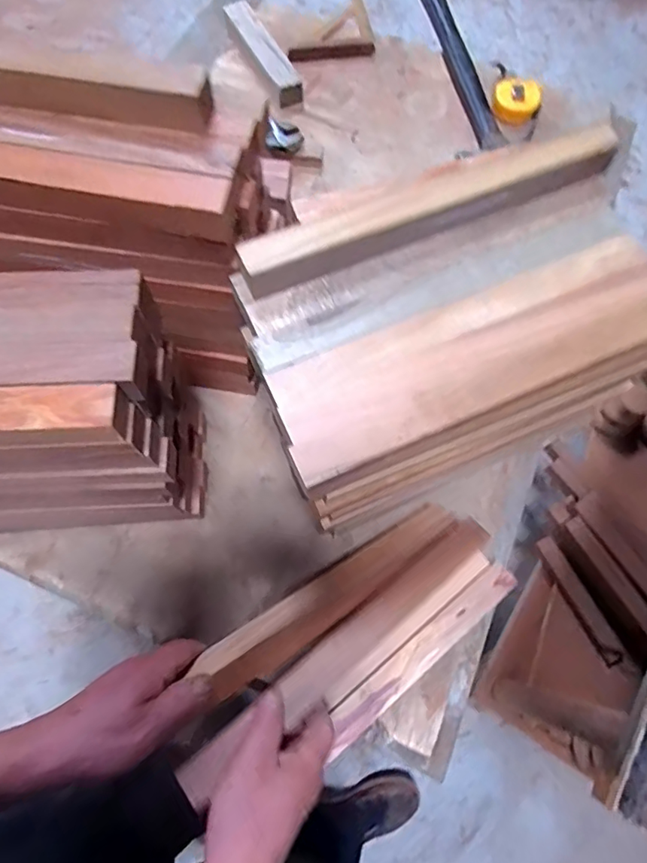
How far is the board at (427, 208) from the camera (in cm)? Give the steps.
Opposite edges: (243, 273), (618, 136)
Real size ≈ 31.5 cm
Size in pixels = sqrt((618 - 243)^2 + (273 - 136)^2) = 399 px
Focal length ≈ 510 px
Depth = focal length * real size / size in pixels = 510 * 31.5 / 399 = 40.3 cm
